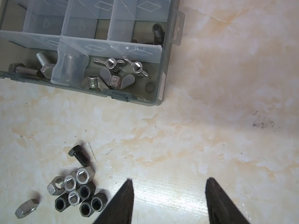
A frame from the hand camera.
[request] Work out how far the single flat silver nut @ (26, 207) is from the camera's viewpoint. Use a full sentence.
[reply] Looking through the camera, the single flat silver nut @ (26, 207) is about 0.230 meters away.
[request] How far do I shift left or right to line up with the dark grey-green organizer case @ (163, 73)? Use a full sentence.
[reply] The TCP must translate sideways to align with the dark grey-green organizer case @ (163, 73), by 0.006 meters to the left.
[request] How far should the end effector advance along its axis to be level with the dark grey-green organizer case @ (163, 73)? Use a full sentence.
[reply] The along-axis distance from the fingertips to the dark grey-green organizer case @ (163, 73) works out to 0.115 meters.
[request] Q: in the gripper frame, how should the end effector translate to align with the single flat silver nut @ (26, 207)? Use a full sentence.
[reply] Relative to where the gripper currently aims, the single flat silver nut @ (26, 207) lies 0.229 meters to the left and 0.155 meters down.
